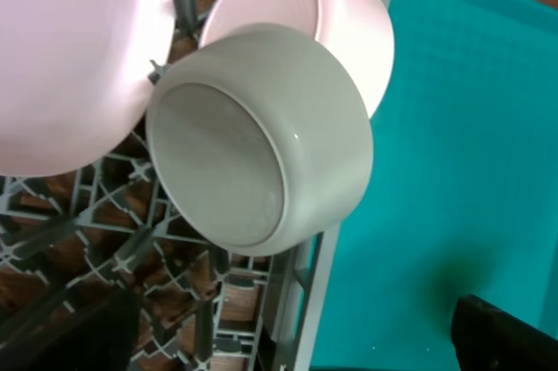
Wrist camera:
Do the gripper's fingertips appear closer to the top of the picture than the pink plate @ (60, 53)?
No.
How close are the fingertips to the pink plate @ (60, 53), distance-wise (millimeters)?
Roughly 172mm.
